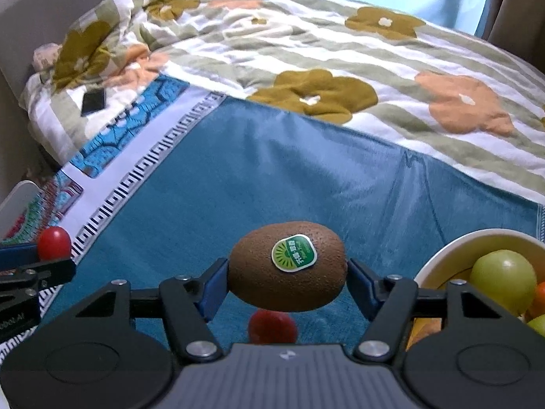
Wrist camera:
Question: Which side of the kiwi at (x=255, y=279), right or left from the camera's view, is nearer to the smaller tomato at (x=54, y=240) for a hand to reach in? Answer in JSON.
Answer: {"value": "left"}

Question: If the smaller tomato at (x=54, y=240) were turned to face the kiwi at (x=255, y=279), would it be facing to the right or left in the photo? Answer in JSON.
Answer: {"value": "right"}

